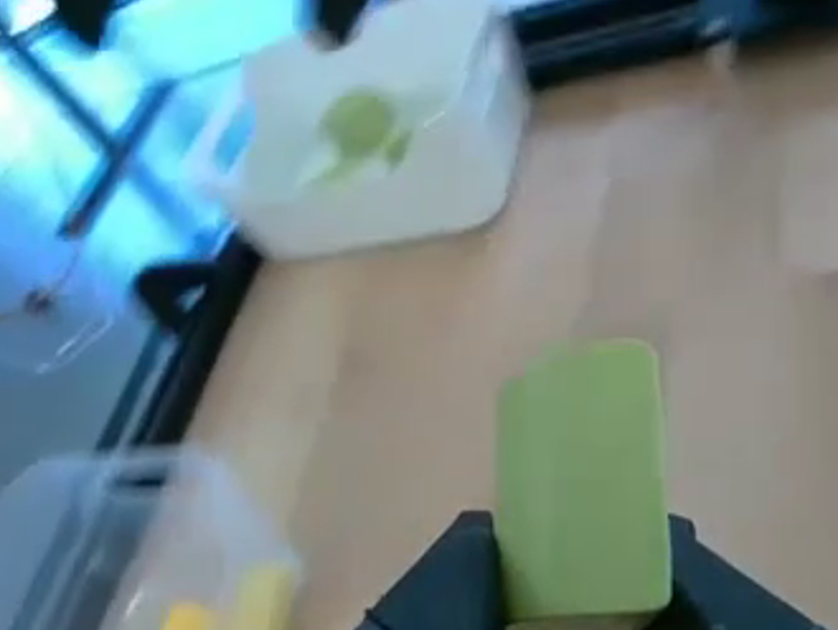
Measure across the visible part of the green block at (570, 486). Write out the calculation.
Physical size ~ 2.0 cm
Edges: (499, 490), (664, 482)
Size in pixels = sqrt((664 - 499)**2 + (490 - 482)**2) = 165 px
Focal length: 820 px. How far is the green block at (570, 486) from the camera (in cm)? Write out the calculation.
Depth = focal length * physical size / size in pixels = 820 * 2.0 / 165 = 9.9 cm
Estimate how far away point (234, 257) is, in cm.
56.1
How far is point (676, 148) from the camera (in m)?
0.497
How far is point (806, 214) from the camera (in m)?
0.422
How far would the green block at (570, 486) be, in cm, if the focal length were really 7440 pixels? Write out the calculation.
Depth = focal length * physical size / size in pixels = 7440 * 2.0 / 165 = 90.2 cm
